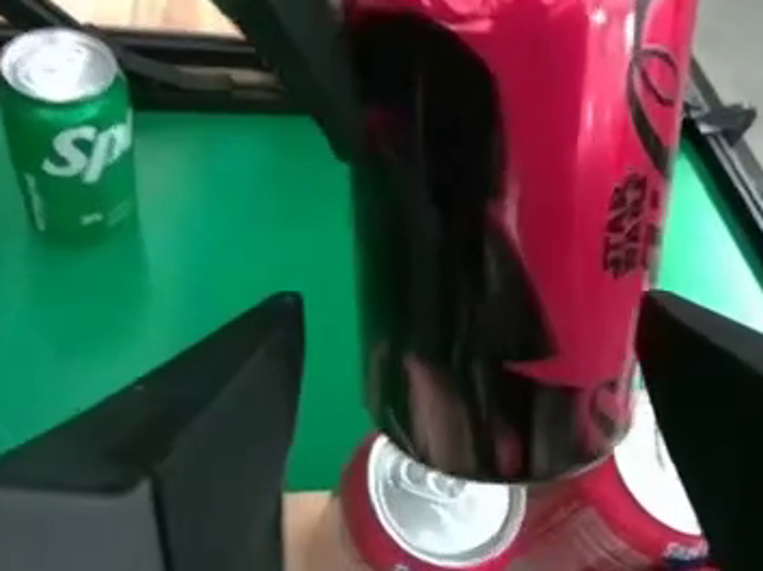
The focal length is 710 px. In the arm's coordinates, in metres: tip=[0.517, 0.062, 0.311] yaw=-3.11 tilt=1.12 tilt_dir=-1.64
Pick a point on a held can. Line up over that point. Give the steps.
Held can: at (514, 149)
Spot straight below the gripper: (445, 410)
Gap right in the picture ≈ 0.000 m
Gap up in the picture ≈ 0.019 m
Picture right, in the arm's axes = (cos(yaw), sin(yaw)) = (cos(-3.11), sin(-3.11)) = (-1.000, -0.032)
Picture up, in the arm's axes = (-sin(yaw), cos(yaw)) = (0.032, -1.000)
Move = gap right · picture right + gap up · picture up = 0.000 · (-1.000, -0.032) + 0.019 · (0.032, -1.000) = (0.001, -0.019) m
Target = tip + move = (0.517, 0.062) + (0.001, -0.019) = (0.518, 0.043) m
Length of the move = √(0.001² + (-0.019)²) = 0.019 m
Already lined up (within 0.02 m)? 0.019 < 0.02, so yes
